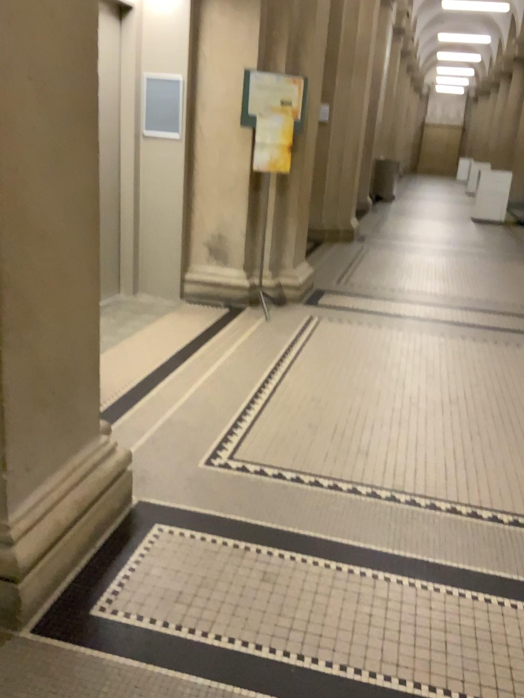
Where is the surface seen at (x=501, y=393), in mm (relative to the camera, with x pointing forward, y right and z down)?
(3845, 1429, 262)

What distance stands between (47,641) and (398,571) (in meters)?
1.13

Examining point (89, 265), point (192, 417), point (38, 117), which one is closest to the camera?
point (38, 117)

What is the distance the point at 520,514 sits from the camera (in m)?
2.56

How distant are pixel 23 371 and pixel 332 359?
2.63 meters

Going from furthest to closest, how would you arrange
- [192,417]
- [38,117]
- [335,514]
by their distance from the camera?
[192,417], [335,514], [38,117]

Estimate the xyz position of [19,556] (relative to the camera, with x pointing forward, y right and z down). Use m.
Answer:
(1.82, -0.68, 0.58)

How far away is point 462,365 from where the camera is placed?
14.0ft

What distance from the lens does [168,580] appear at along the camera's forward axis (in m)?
2.07

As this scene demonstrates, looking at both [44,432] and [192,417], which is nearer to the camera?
[44,432]

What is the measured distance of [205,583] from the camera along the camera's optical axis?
207 centimetres

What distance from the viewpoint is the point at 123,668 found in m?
1.73

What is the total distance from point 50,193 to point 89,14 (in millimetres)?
540

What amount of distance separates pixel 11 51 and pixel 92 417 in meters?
1.23

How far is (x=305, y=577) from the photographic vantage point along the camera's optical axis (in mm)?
2137

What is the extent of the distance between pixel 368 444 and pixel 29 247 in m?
1.90

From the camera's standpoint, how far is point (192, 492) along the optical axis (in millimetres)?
2584

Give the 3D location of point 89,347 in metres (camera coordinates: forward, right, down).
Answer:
(2.19, -0.58, 0.00)

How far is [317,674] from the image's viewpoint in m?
1.75

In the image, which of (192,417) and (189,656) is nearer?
(189,656)

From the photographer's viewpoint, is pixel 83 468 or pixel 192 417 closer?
pixel 83 468

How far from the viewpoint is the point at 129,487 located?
2.51 meters

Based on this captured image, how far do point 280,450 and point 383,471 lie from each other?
47 centimetres
